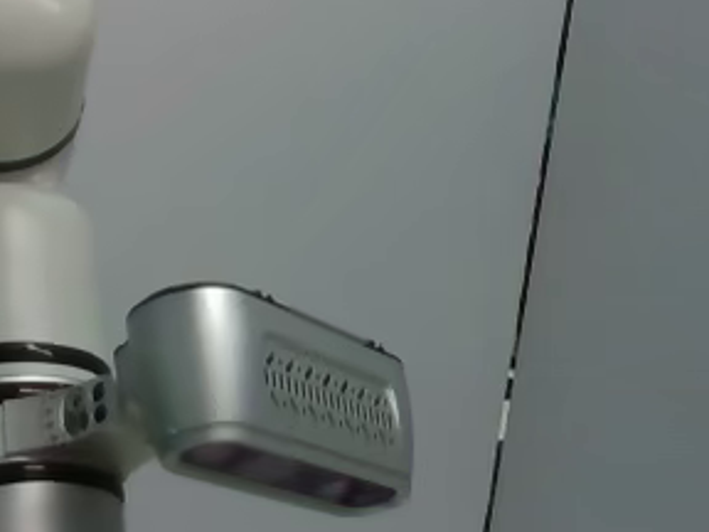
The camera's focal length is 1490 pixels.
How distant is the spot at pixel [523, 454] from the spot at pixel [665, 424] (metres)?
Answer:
Estimated: 0.145 m.
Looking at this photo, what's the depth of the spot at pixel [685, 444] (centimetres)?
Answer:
That's 79.2 cm.
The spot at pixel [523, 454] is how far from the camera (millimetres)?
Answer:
The camera is 939 mm from the spot at pixel [523, 454].
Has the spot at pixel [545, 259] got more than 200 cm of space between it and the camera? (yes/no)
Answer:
no
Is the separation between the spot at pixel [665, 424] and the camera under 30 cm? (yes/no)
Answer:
no
